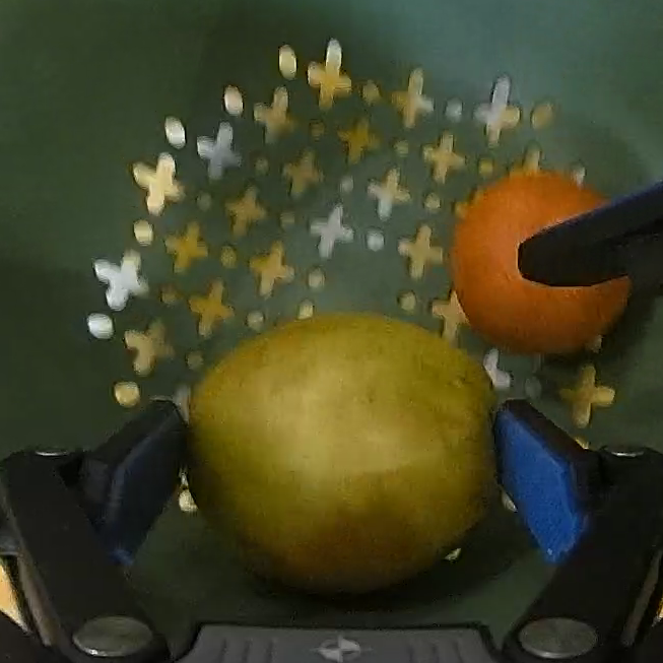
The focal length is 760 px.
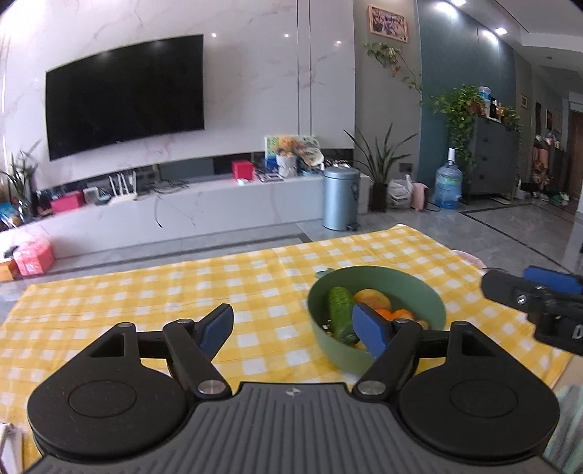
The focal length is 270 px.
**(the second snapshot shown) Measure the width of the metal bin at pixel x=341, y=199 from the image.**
22.7 centimeters

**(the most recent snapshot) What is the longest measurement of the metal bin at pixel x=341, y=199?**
41.9 centimeters

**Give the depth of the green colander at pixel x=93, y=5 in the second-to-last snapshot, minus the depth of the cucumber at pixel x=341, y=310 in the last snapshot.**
-15.1 centimeters

